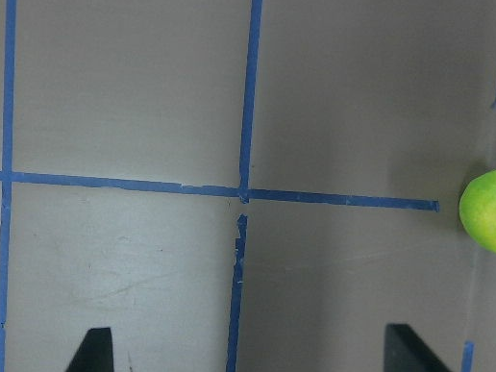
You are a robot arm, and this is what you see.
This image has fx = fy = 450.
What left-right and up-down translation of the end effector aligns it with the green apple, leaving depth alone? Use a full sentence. Lining up the fingers on the green apple means moving them 23.0 centimetres to the right and 0.3 centimetres up.
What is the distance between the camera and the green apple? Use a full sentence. The camera is separated from the green apple by 39.2 centimetres.
